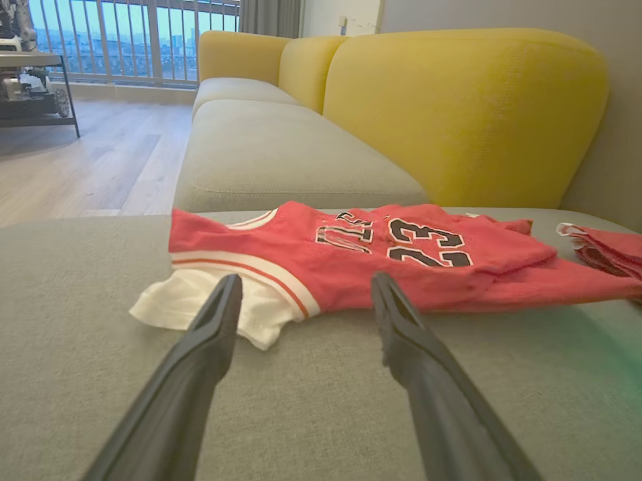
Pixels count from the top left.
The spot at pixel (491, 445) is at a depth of 0.05 m.
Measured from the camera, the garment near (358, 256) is 0.28 m away.
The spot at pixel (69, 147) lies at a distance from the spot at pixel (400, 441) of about 2.22 m.
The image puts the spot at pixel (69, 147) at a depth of 1.75 m.
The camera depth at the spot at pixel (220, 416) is 0.19 m.
